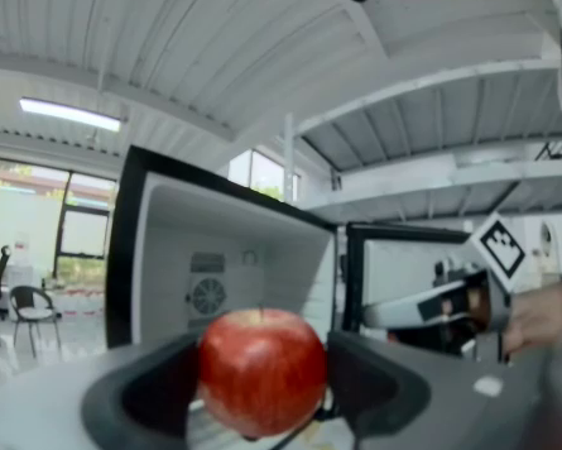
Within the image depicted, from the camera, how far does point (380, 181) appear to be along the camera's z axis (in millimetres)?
1234

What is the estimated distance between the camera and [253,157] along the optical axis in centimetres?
484.6

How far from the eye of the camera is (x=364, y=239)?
394mm

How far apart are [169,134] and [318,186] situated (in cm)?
403.9

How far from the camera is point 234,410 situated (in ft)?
0.200

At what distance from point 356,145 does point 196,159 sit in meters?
2.806

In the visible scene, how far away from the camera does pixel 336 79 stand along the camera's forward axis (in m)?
1.499

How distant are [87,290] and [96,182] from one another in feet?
6.192

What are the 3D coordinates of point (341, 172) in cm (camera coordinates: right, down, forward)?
(46.2, -40.0, 141.9)

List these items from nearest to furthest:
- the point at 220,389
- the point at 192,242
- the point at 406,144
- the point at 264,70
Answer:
the point at 220,389 → the point at 192,242 → the point at 406,144 → the point at 264,70

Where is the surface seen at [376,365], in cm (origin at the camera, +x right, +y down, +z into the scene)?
(3.3, 4.6, 5.1)

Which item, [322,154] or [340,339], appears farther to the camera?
[322,154]

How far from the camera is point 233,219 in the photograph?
28.7 cm

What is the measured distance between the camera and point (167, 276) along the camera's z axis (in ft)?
1.057

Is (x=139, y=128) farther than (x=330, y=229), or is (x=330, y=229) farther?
(x=139, y=128)

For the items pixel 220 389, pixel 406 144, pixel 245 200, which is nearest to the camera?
pixel 220 389

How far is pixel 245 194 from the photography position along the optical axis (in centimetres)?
23.3

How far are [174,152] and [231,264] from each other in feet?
10.518

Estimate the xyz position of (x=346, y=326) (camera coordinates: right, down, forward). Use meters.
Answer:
(0.140, 0.208, 0.356)

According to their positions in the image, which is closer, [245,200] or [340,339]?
[340,339]

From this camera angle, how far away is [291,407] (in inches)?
2.52

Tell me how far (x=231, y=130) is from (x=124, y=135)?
1675 millimetres

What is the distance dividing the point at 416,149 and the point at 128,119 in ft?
10.170
